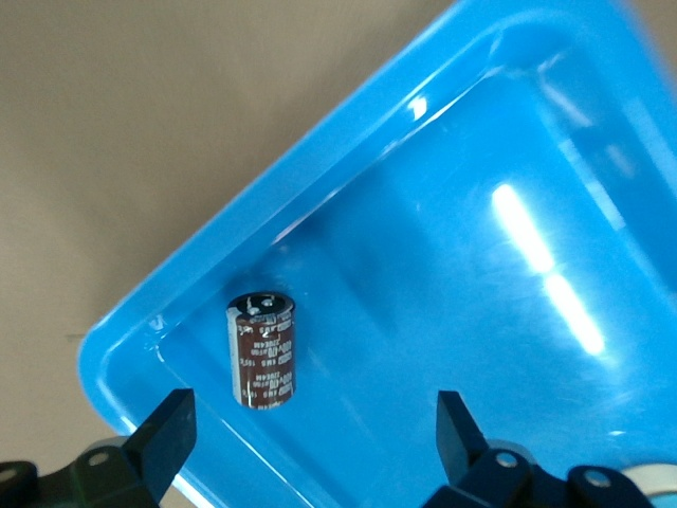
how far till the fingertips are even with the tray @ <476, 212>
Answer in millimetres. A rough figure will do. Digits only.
16
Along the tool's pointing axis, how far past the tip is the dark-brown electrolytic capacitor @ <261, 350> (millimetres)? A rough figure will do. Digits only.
12
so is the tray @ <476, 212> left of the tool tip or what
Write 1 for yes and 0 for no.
0
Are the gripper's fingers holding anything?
No, they are empty.
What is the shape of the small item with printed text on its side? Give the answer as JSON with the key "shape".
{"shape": "cylinder"}
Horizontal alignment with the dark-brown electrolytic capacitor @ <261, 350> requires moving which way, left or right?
left
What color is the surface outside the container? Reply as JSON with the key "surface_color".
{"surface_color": "tan"}
